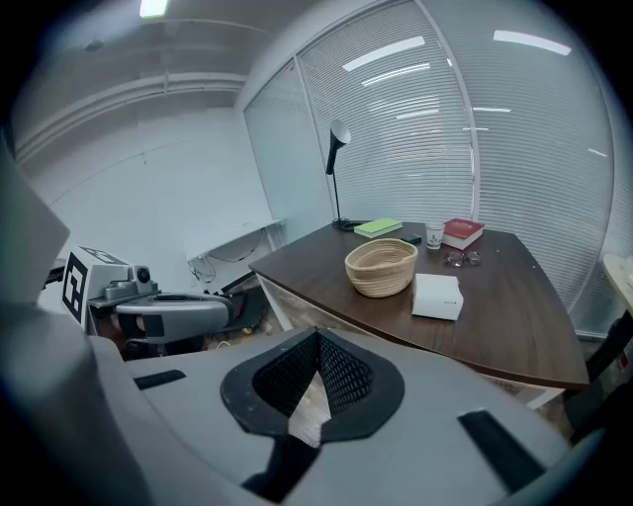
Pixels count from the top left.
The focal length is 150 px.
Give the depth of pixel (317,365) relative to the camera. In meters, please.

The camera is 0.097 meters from pixel (317,365).

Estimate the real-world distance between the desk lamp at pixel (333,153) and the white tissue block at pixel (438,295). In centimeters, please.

My estimate is 88.4 centimeters.

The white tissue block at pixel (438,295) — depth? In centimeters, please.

Its depth is about 24.0 centimeters.

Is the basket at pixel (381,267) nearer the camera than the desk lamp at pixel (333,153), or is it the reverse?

It's the basket.

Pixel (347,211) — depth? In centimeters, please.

I'd say 122.8 centimeters.

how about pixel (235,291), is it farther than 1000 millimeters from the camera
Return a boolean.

True

